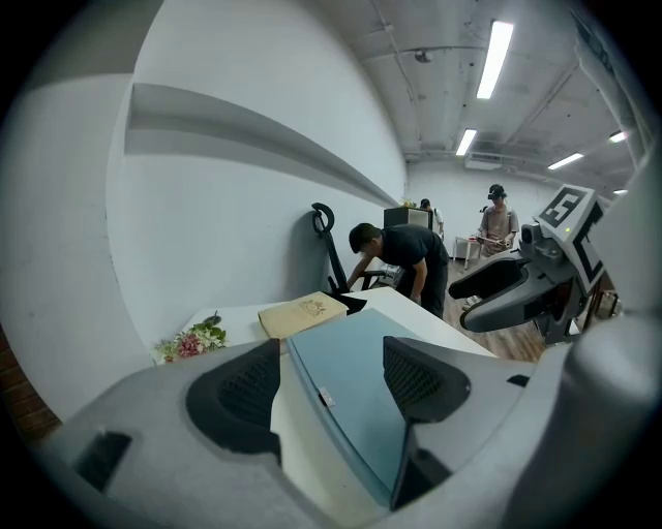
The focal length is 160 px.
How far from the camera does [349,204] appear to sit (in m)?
1.501

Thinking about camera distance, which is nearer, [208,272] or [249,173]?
[208,272]

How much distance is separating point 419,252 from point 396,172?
9.329 feet

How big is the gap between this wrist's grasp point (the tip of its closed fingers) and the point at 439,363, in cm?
7.1

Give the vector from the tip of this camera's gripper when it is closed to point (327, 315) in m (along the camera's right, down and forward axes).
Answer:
(-0.017, 0.093, 0.296)

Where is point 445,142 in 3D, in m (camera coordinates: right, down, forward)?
(3.160, -3.318, 3.075)

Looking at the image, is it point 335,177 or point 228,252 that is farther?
point 335,177

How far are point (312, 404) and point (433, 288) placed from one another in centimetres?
116.0

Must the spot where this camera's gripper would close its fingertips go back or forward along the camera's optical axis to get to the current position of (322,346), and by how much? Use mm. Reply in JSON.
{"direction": "forward", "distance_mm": 169}

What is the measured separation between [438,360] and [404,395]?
1.14 inches

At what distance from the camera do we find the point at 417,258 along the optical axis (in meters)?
0.950

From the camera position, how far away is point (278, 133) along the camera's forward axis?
584 millimetres

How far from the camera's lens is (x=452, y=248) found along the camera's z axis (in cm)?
436.4

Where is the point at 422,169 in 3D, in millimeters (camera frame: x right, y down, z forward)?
(3078, -3094, 4344)

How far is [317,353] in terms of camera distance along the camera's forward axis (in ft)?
0.851

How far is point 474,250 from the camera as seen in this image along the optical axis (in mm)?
3764

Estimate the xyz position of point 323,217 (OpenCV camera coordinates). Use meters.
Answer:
(-0.051, -0.293, 1.004)

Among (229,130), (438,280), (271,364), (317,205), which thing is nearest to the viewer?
(271,364)

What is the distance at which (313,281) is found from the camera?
1.147m

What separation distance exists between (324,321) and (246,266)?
0.484 meters

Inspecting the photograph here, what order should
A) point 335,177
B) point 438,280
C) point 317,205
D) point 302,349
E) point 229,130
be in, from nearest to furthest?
point 302,349
point 229,130
point 317,205
point 438,280
point 335,177

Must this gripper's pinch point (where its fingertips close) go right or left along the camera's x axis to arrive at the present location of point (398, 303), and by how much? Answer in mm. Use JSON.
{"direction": "right", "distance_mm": 246}

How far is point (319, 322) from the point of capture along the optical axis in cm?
37.6

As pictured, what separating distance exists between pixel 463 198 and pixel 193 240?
615.1 cm

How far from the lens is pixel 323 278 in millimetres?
1250

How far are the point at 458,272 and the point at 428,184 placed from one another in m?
3.035

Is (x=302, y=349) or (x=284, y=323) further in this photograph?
(x=284, y=323)
